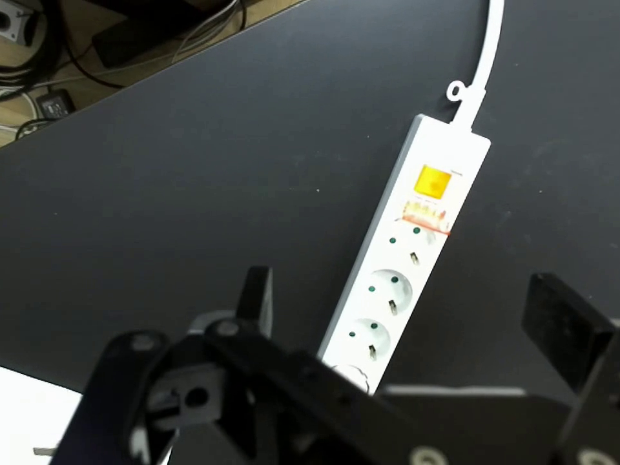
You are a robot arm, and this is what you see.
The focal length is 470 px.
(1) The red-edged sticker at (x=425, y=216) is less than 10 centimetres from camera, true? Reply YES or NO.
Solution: NO
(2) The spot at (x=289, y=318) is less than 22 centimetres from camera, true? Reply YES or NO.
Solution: NO
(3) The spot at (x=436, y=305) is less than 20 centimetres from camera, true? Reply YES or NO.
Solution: NO
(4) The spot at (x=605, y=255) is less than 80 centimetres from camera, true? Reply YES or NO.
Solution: YES
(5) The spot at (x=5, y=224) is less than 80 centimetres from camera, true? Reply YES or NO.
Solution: YES
